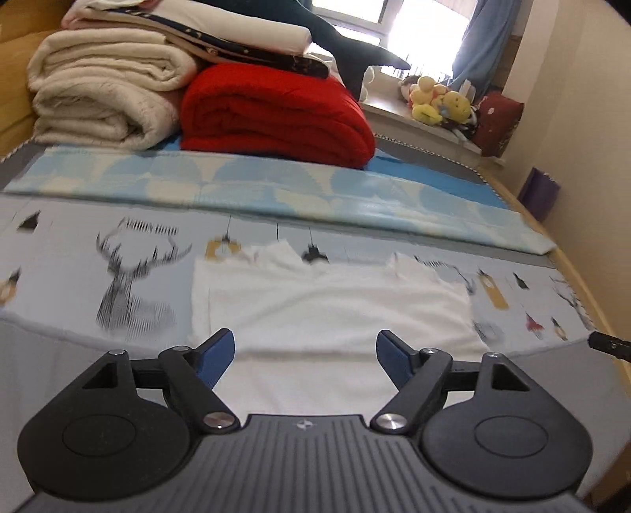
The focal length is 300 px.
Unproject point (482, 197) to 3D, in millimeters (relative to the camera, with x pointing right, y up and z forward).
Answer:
(755, 291, 1084)

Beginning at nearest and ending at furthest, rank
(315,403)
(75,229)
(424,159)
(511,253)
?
(315,403) → (75,229) → (511,253) → (424,159)

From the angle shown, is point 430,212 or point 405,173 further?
point 405,173

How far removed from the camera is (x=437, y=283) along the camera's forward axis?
22.36 inches

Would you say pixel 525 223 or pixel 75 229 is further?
pixel 525 223

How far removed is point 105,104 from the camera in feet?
1.91

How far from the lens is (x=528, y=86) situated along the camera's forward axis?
1038 mm

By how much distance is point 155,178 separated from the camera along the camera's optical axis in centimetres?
61.2

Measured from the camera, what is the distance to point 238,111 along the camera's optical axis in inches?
26.73

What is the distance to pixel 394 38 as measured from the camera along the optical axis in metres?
1.60

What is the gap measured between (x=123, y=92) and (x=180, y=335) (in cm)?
66.6

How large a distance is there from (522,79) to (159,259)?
6.261ft

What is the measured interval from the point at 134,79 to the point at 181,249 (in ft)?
1.85

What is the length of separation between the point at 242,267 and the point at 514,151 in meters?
1.62

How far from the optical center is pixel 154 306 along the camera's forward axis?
382 mm

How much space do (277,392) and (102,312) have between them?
0.27 m

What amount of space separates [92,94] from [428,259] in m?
0.99

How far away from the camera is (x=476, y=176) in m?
1.31

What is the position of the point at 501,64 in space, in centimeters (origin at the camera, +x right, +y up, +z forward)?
(139.8, 143.2, 138.6)

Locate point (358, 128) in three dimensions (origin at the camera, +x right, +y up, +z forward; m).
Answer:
(0.144, 0.384, 0.757)

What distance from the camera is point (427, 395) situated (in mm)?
70

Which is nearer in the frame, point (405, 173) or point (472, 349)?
point (472, 349)

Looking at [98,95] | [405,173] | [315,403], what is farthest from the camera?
[405,173]
